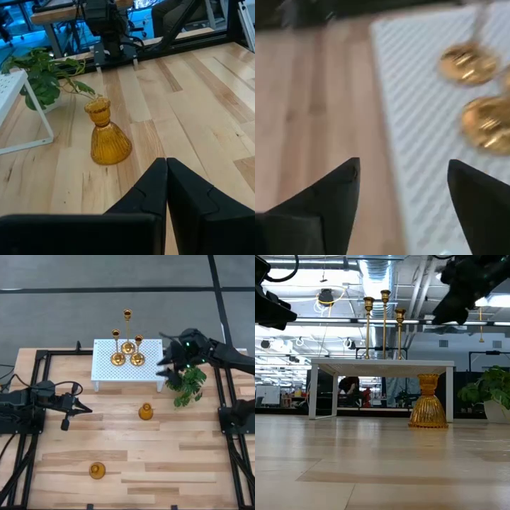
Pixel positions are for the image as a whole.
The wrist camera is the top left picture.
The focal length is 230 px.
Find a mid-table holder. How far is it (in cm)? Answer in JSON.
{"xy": [106, 134], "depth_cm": 36.4}
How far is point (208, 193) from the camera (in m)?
0.070
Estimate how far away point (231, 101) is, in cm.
46.0
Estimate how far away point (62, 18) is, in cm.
174.3
